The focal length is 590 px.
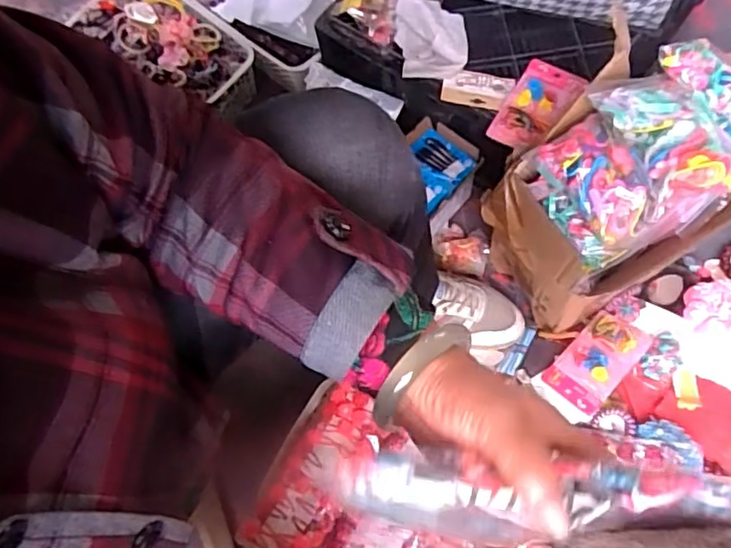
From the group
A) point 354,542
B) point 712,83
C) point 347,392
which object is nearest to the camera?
point 712,83

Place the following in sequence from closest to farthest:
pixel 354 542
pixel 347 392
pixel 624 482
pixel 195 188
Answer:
pixel 624 482 → pixel 195 188 → pixel 354 542 → pixel 347 392

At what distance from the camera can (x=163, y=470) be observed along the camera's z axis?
0.33 m

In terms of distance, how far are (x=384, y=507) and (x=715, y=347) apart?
0.65 meters

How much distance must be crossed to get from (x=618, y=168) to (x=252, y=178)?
1.320 ft

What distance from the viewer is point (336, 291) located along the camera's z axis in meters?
0.33

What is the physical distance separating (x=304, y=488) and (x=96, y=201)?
0.48m

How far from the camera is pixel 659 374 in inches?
30.49

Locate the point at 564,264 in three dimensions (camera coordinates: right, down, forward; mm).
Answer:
(212, -10, 619)

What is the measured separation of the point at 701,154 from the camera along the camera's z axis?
0.54 meters

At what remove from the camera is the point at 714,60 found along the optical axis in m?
0.58

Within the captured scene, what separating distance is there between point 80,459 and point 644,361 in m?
0.72

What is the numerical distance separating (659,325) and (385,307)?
0.61m

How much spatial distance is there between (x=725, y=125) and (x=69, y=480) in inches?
24.89

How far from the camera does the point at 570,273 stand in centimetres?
62.2

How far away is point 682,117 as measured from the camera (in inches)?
21.89

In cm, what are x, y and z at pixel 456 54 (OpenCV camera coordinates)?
(11.7, -28.2, 75.7)

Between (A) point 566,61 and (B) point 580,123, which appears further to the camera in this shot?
(A) point 566,61

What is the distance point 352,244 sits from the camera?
0.34 meters

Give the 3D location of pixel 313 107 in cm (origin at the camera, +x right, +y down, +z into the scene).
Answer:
(-3.6, -11.7, 41.7)

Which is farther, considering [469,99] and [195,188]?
[469,99]

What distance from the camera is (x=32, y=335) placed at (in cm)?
23.2
